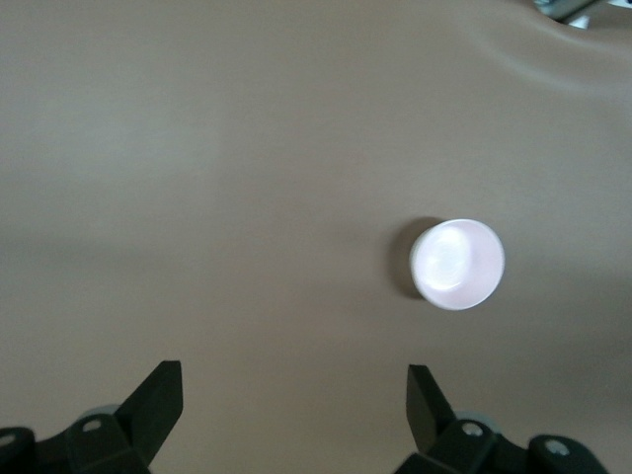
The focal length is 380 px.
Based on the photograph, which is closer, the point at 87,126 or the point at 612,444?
the point at 87,126

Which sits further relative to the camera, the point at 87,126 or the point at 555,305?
the point at 555,305

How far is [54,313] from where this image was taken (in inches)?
19.66

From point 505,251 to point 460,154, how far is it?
15.3 centimetres

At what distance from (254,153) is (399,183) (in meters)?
0.199

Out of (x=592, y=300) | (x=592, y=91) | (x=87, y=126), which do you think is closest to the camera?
(x=87, y=126)

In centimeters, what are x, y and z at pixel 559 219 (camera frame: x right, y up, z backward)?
(34.8, 3.1, -55.0)

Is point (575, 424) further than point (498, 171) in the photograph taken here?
Yes

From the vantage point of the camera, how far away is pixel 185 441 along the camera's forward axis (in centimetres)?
54.0

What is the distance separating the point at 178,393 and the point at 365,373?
0.442 meters

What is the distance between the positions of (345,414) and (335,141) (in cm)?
38.9

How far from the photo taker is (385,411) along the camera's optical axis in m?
0.564

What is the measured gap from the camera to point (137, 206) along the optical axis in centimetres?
49.3

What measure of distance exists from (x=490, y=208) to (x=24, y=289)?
0.635m

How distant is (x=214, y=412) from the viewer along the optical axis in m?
0.539

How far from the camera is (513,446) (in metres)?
0.108

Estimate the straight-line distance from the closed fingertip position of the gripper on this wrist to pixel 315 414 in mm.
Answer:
433

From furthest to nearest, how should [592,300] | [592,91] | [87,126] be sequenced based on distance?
[592,300]
[592,91]
[87,126]

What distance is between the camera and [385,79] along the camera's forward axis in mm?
503

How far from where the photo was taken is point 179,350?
0.522 meters

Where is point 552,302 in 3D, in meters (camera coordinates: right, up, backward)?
(0.347, -0.091, -0.565)

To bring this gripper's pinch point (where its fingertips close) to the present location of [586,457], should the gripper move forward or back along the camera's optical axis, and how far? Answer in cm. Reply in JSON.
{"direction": "back", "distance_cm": 6.9}

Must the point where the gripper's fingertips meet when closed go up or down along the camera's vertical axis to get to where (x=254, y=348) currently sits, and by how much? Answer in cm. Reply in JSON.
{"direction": "down", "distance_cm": 8.7}

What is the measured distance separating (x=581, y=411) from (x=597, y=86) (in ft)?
1.596

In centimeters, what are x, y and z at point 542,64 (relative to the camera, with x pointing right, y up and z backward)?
(30.6, 24.2, -51.9)

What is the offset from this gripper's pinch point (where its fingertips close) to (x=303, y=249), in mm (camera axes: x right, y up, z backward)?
(-11, 51, -358)

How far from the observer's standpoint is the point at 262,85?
1.604ft
